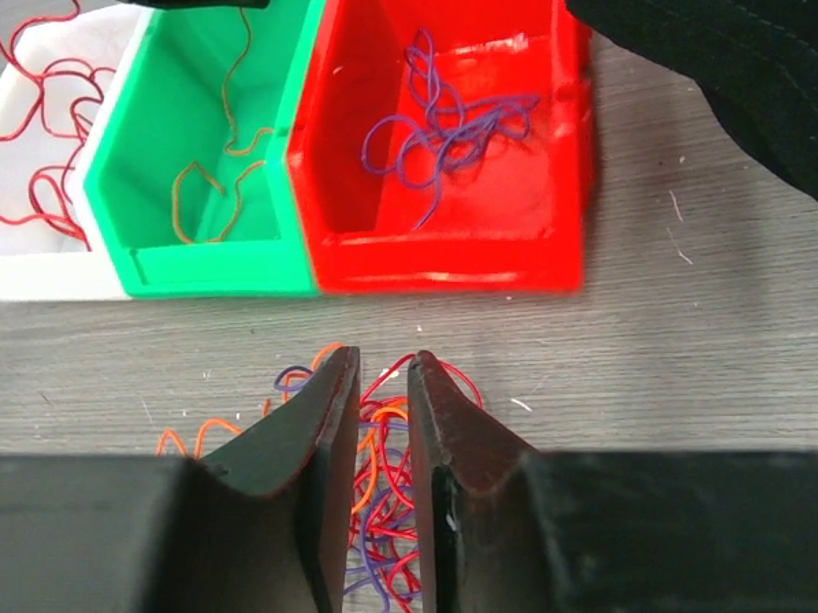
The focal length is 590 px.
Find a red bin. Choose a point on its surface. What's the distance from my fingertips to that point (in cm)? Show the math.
Where the fingertips would meet: pixel (380, 364), depth ≈ 14.9 cm
Red bin: pixel (498, 240), depth ≈ 23.4 cm
Forward = object depth − fingertip depth = 23.4 − 14.9 = 8.5 cm
Right of the fingertips ≈ 4.5 cm
Down from the fingertips ≈ -3.9 cm
Straight-line distance = √(forward² + right² + down²) = √(8.5² + 4.5² + (-3.9)²) = 10.4 cm
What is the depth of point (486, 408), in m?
0.260
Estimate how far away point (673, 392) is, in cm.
23.5
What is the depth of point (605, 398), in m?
0.243
